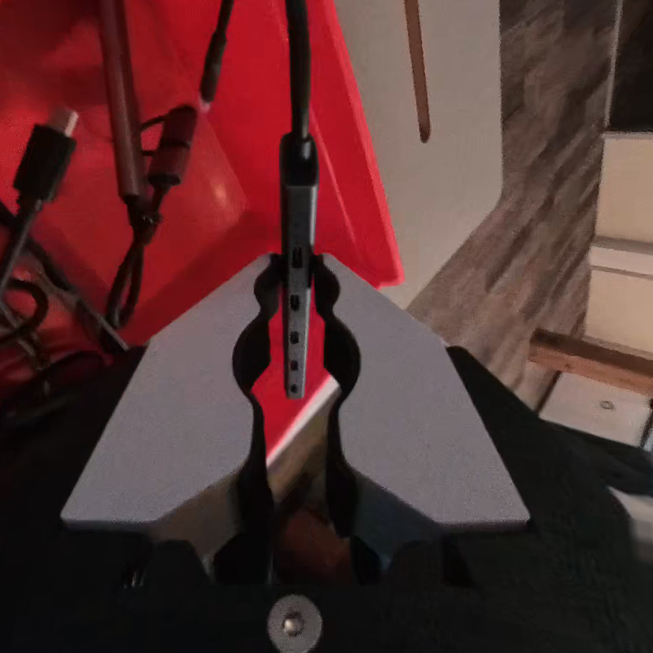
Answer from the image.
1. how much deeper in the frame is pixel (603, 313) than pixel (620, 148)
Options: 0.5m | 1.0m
1.0m
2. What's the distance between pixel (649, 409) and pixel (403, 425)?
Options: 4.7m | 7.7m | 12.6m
4.7m
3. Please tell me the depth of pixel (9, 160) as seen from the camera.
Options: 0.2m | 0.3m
0.2m
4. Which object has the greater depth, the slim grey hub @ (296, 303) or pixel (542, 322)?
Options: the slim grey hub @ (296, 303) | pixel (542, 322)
pixel (542, 322)
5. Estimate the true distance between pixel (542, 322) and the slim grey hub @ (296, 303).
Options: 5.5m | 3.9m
3.9m
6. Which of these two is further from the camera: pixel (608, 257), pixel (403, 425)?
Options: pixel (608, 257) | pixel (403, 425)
pixel (608, 257)
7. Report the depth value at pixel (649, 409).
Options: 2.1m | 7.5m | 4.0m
4.0m
